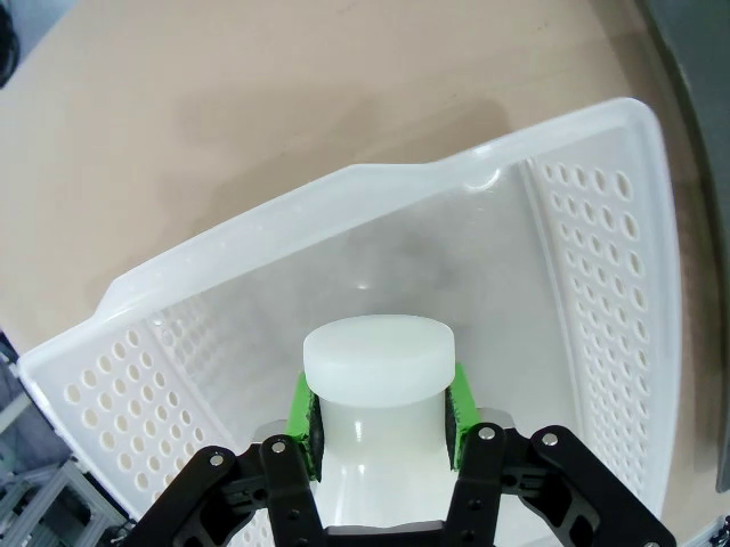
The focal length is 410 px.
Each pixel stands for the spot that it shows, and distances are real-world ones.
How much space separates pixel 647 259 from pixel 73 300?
0.820 ft

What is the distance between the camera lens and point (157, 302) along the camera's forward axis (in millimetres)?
96

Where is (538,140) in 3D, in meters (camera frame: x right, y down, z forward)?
(0.036, -0.029, 0.078)

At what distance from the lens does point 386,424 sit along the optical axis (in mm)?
125

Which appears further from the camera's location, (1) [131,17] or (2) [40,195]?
(2) [40,195]

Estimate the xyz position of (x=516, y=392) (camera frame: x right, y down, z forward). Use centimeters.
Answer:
(7.4, 5.5, 18.8)

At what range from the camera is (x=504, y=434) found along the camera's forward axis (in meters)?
0.102

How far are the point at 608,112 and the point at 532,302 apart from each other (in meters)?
0.108

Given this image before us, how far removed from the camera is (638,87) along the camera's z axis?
134mm

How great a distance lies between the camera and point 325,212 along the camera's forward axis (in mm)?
85

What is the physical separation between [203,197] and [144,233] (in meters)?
0.035

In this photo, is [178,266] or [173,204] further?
[173,204]

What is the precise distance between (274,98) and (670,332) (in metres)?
0.158

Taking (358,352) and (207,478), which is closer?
(207,478)

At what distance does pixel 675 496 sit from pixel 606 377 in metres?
0.204

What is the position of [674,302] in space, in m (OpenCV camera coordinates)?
(0.087, 0.007, 0.092)

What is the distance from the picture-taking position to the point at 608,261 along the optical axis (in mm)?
123

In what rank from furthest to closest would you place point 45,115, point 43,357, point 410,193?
point 45,115 → point 43,357 → point 410,193

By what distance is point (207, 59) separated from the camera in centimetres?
13.9

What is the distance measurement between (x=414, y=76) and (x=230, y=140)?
7.5 centimetres

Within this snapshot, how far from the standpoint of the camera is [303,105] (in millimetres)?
145

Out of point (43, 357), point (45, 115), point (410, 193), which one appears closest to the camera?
point (410, 193)

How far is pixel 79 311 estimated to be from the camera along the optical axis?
184 mm
